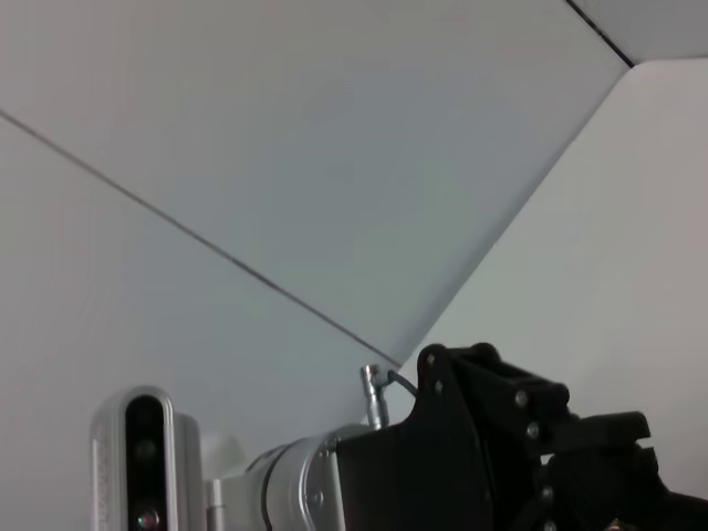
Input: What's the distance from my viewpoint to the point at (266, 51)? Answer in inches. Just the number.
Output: 23.9
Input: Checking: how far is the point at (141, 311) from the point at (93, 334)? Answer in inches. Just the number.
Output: 1.9
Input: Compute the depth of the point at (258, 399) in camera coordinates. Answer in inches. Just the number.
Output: 27.4
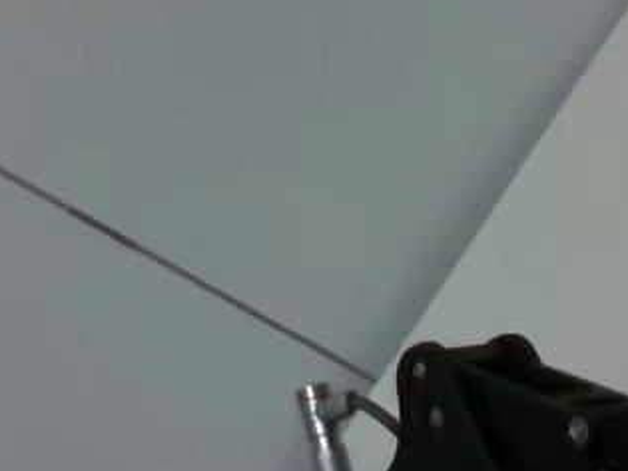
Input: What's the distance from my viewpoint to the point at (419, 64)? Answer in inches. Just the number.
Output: 27.4
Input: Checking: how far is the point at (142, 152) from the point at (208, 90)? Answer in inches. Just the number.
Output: 2.0
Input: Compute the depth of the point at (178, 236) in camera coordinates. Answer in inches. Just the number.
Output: 26.8
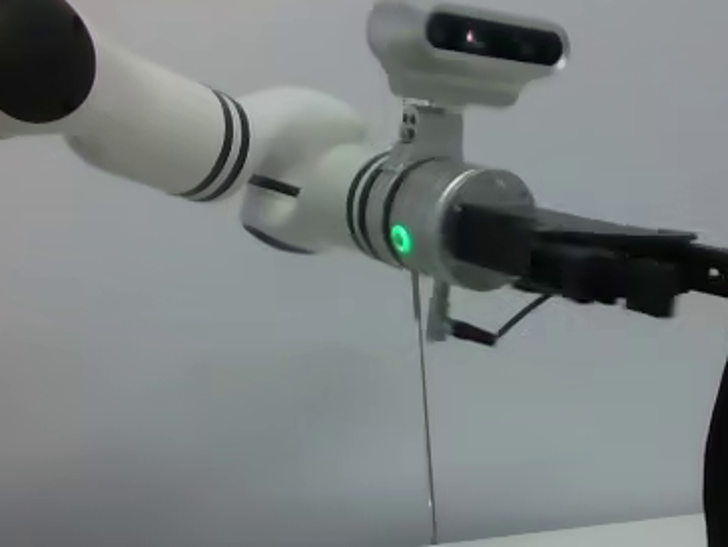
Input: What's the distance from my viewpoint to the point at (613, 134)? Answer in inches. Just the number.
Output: 35.0
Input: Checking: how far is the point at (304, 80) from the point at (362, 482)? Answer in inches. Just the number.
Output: 11.4
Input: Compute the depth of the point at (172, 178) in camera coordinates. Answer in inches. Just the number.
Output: 23.1
